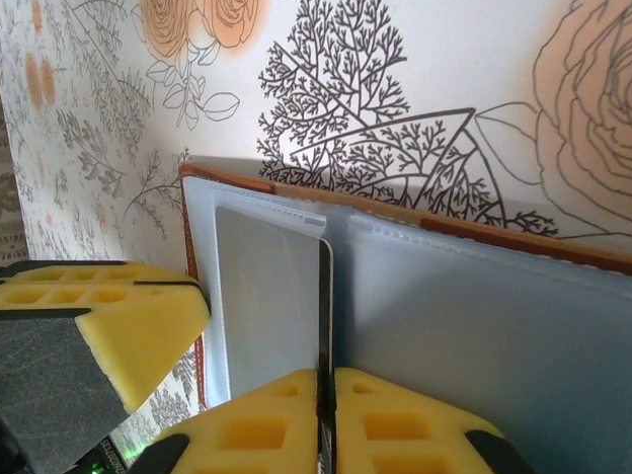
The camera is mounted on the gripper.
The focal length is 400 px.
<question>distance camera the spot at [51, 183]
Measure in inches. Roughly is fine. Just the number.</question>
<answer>12</answer>
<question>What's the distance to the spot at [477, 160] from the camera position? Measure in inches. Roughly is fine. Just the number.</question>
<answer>3</answer>
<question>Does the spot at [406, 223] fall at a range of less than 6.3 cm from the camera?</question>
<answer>no</answer>
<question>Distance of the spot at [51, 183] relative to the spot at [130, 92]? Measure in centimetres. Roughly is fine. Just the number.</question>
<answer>19</answer>
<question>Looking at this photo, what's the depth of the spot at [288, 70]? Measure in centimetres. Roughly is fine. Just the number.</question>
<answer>10</answer>
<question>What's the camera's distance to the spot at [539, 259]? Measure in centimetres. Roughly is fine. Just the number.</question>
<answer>6</answer>
